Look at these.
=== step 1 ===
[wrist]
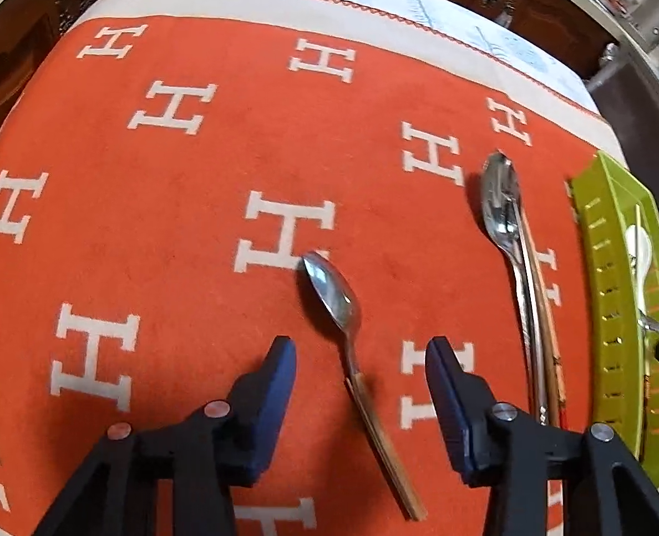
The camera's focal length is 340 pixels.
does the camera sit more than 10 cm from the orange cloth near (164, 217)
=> Yes.
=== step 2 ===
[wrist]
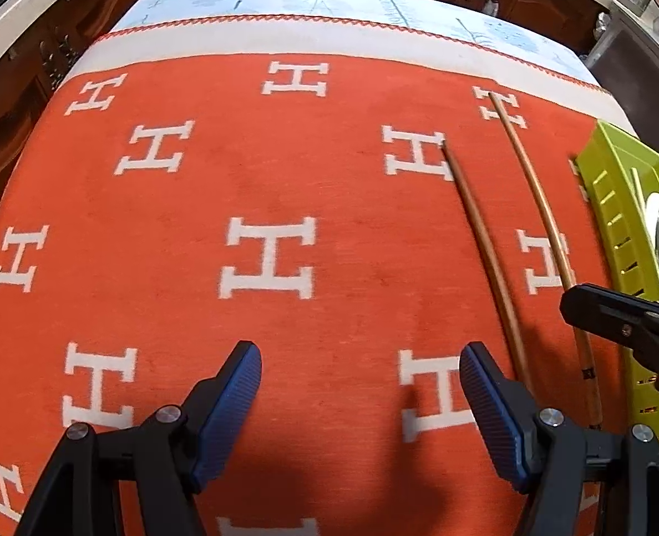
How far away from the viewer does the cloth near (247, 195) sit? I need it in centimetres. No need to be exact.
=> 19 cm.
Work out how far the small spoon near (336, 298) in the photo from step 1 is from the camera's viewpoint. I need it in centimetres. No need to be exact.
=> 16 cm.
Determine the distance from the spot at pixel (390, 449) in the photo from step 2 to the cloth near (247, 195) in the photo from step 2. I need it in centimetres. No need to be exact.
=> 15 cm.
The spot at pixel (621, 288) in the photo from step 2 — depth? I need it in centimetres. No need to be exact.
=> 18 cm.
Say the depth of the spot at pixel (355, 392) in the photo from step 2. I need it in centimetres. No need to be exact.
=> 15 cm.
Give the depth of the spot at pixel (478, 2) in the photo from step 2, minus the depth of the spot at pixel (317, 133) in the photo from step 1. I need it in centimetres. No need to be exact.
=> 36 cm.
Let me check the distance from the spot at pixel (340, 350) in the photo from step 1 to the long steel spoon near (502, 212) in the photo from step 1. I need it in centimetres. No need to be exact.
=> 14 cm.
